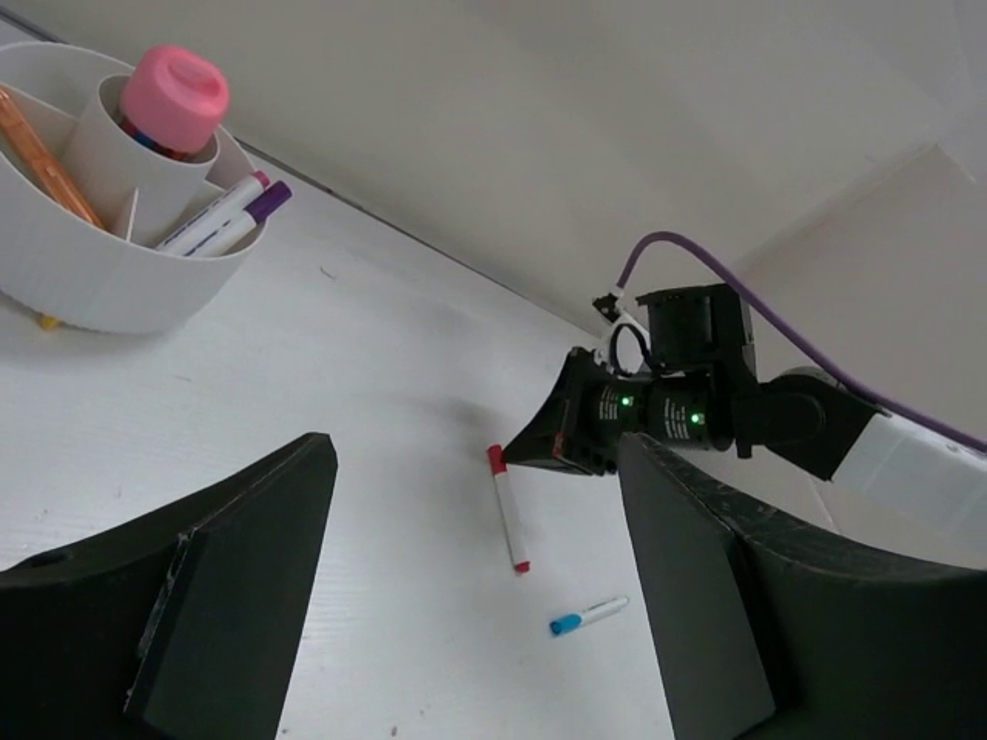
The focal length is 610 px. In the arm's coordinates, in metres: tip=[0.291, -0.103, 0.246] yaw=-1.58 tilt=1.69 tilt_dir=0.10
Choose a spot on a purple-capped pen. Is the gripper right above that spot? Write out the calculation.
Purple-capped pen: at (272, 199)
Where the gripper would land: (115, 709)
Gap right in the picture ~ -0.059 m, ignoring height (the point only appears right of the landing spot because of the viewpoint)
Gap up in the picture ~ 0.250 m
Picture right, in the arm's axes = (cos(yaw), sin(yaw)) = (cos(-1.58), sin(-1.58)) = (-0.009, -1.000)
Picture up, in the arm's axes = (-sin(yaw), cos(yaw)) = (1.000, -0.009)
Move = gap right * picture right + gap up * picture up = -0.059 * (-0.009, -1.000) + 0.250 * (1.000, -0.009) = (0.251, 0.057) m
Target = tip + move = (0.291, -0.103) + (0.251, 0.057) = (0.542, -0.046) m
Length of the move = sqrt(0.251**2 + 0.057**2) = 0.257 m
Lined up (within 0.02 m)? 0.257 >= 0.02, so no
